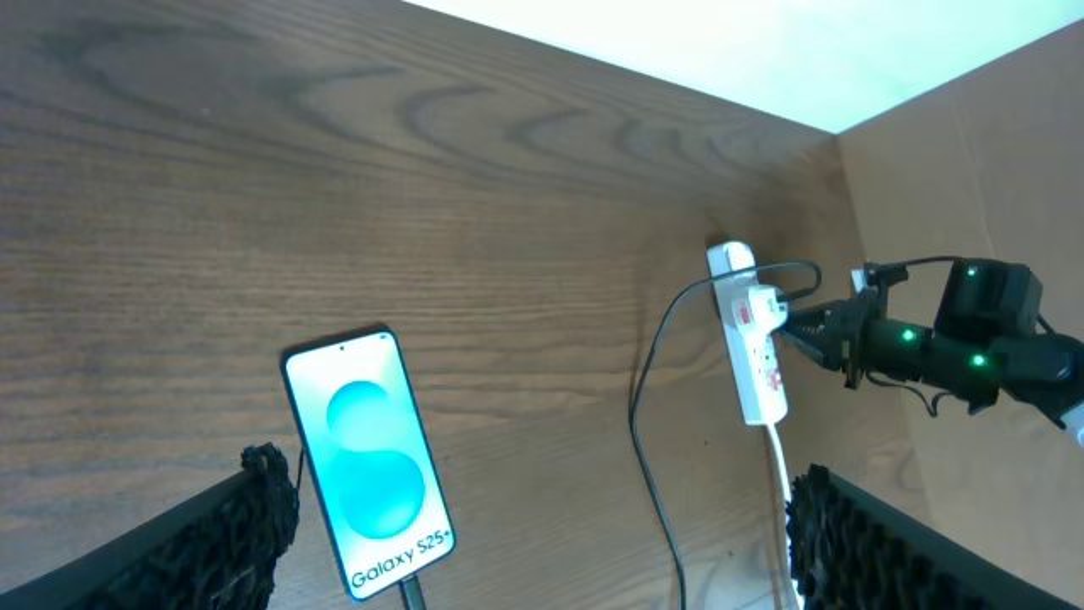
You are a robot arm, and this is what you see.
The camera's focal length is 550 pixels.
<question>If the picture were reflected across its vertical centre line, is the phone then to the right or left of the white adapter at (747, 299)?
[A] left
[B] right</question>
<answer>B</answer>
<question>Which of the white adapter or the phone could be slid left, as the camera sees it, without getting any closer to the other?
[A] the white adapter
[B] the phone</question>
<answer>B</answer>
